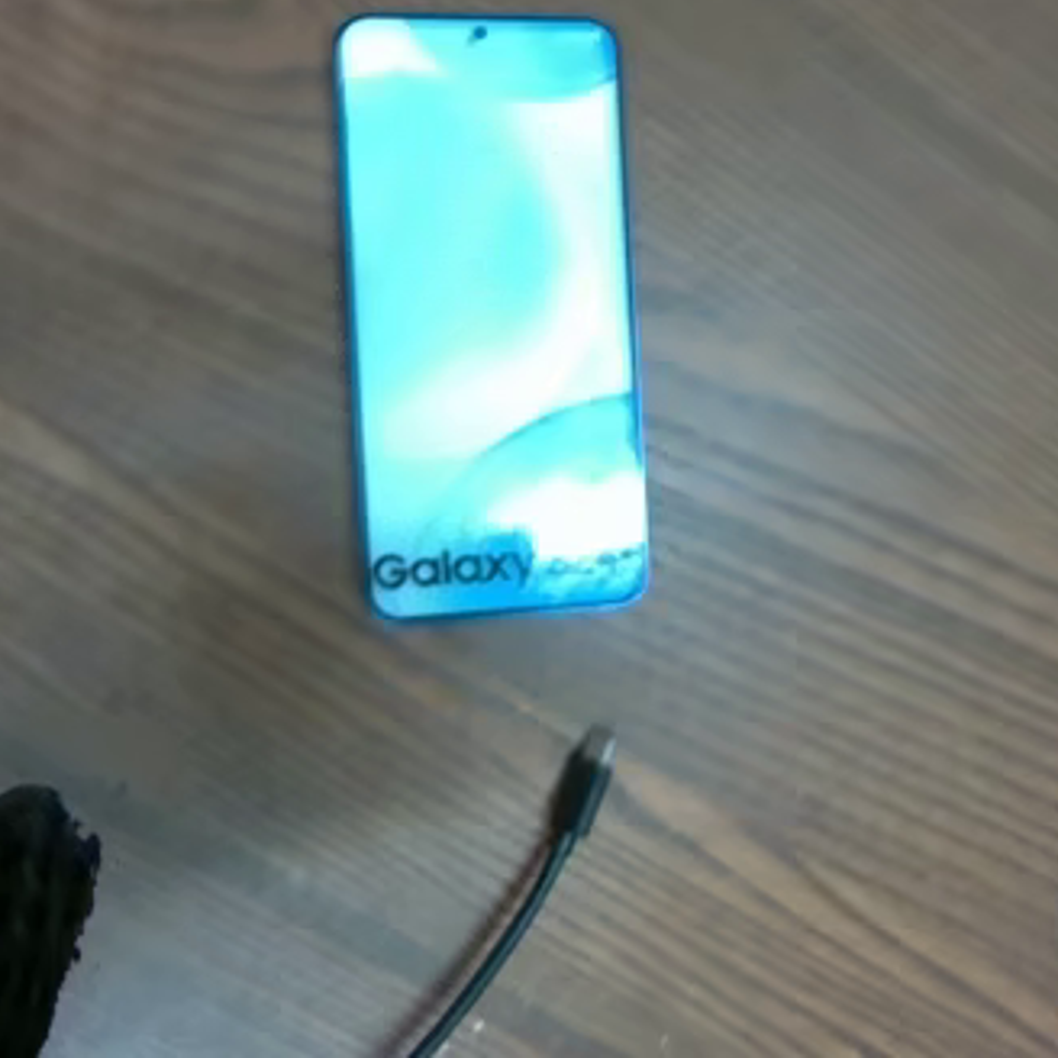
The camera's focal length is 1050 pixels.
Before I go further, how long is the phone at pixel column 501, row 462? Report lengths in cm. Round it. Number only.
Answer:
16
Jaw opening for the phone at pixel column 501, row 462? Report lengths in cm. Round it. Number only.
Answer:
7
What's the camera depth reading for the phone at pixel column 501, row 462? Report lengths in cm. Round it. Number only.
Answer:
28
